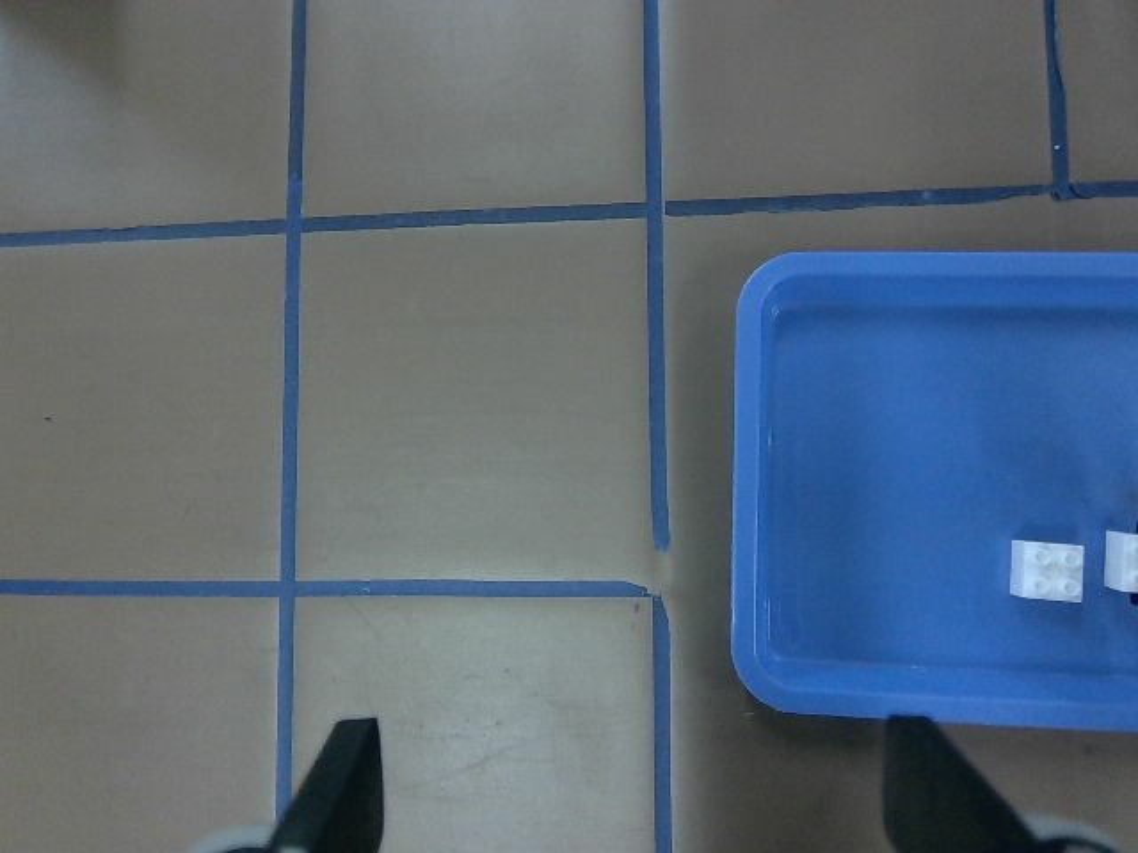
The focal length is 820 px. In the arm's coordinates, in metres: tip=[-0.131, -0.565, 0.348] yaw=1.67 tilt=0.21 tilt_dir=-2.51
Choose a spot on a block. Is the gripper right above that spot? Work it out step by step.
Block: at (1044, 567)
Spot straight below the gripper: (657, 565)
Gap right in the picture ≈ 0.217 m
Gap up in the picture ≈ 0.001 m
Picture right, in the arm's axes = (cos(yaw), sin(yaw)) = (cos(1.67), sin(1.67)) = (-0.099, 0.995)
Picture up, in the arm's axes = (-sin(yaw), cos(yaw)) = (-0.995, -0.099)
Move = gap right × picture right + gap up × picture up = 0.217 × (-0.099, 0.995) + 0.001 × (-0.995, -0.099) = (-0.022, 0.216) m
New position = tip + move = (-0.131, -0.565) + (-0.022, 0.216) = (-0.153, -0.349) m
Length of the move = √((-0.022)² + 0.216²) = 0.217 m
Lined up (within 0.02 m)? 0.217 ≥ 0.02, so no
